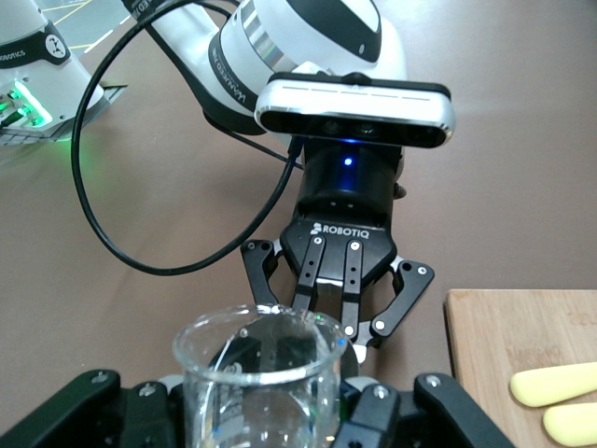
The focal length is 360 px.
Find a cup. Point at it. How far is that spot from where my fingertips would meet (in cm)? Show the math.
Where the fingertips would meet: pixel (277, 357), depth: about 16.4 cm
Cup: pixel (259, 363), depth: about 13.5 cm
Ahead = object depth - fingertip depth = 13.5 - 16.4 = -2.9 cm
Right of the fingertips: about -0.5 cm
Down from the fingertips: about -0.8 cm
Straight-line distance = sqrt(ahead^2 + right^2 + down^2) = sqrt((-2.9)^2 + (-0.5)^2 + (-0.8)^2) = 3.0 cm
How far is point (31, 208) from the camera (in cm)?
52.9
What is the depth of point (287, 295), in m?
0.353
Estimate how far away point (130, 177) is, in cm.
53.6
